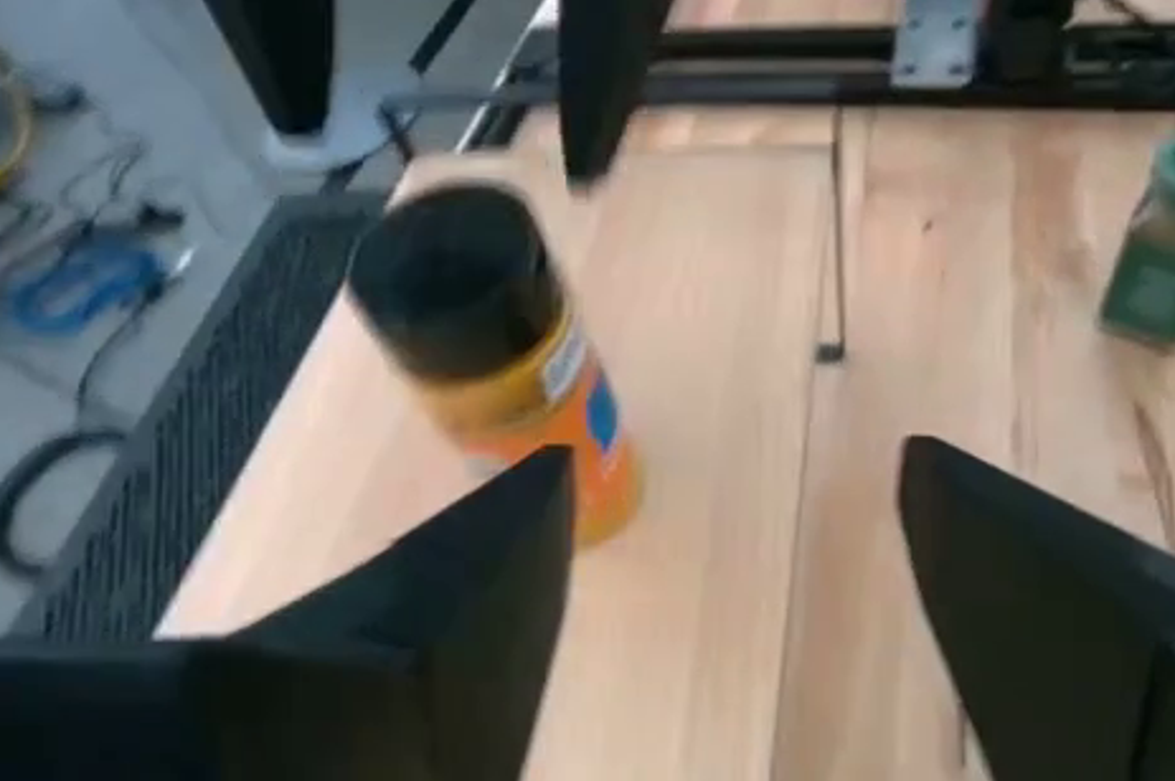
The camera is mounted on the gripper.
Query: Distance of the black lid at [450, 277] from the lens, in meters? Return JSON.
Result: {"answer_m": 0.173}
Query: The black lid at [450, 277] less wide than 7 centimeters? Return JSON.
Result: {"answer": true}
